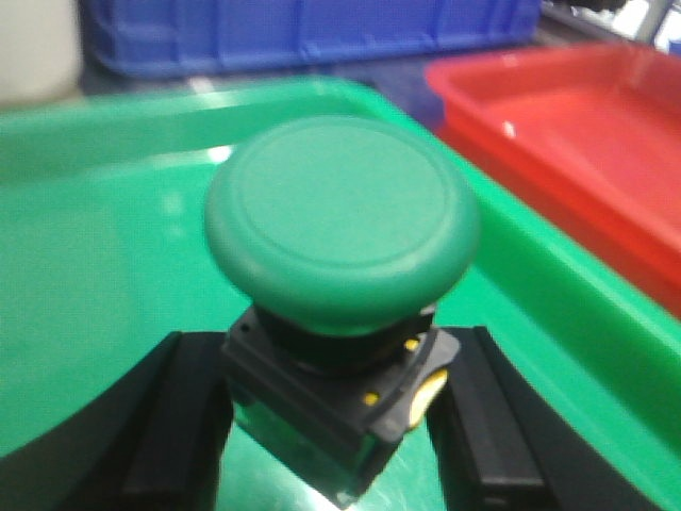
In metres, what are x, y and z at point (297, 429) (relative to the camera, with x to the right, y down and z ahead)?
(-0.005, 0.034, 0.091)

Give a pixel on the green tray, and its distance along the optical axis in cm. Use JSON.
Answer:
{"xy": [97, 267], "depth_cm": 21.8}

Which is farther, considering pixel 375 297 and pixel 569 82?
pixel 569 82

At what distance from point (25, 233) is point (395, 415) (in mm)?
202

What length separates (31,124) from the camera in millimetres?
242

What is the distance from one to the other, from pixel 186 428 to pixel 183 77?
0.320 meters

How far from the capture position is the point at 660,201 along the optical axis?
1.032 ft

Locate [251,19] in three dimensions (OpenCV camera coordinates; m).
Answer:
(-0.055, -0.151, 0.373)

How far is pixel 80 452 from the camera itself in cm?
6.9

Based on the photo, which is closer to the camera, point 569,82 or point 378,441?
point 378,441

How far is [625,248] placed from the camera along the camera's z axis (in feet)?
0.790

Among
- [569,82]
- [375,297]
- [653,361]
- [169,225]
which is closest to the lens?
[375,297]

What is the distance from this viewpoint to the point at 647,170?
0.343 meters

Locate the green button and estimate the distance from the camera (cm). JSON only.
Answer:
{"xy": [341, 224], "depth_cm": 7.4}

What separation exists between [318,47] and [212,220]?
1.200 ft

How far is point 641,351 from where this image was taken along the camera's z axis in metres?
0.183

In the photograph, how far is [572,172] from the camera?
0.832ft

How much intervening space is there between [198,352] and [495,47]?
1.539 ft

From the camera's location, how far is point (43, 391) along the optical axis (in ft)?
0.577
